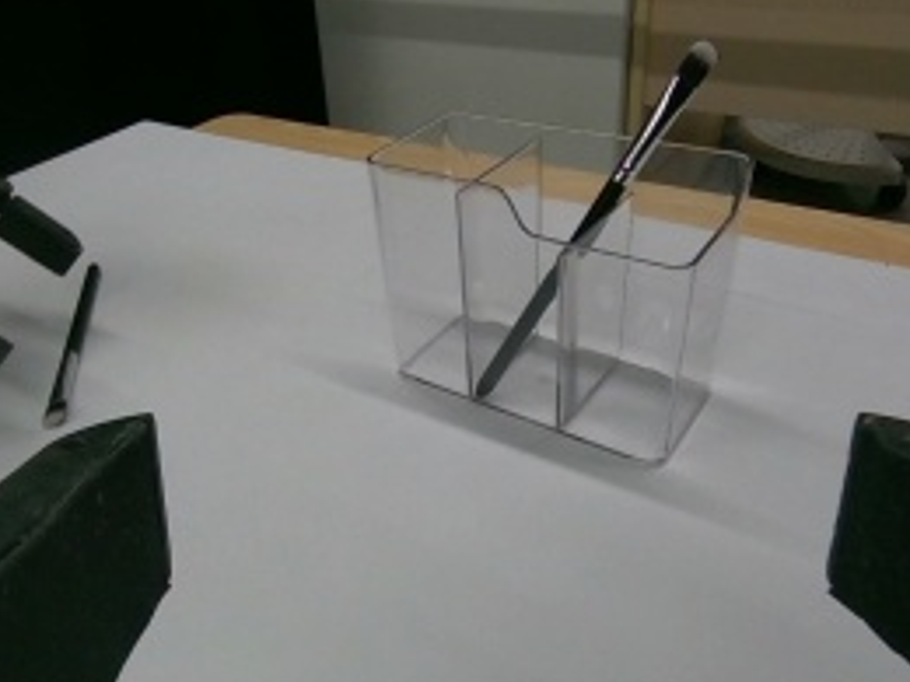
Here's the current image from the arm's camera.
From this photo, how wide is the organizer? I need it in inches. Answer in JSON.
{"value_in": 5.1}
what depth is the organizer at
I need it in inches. Answer in JSON.
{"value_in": 10.9}
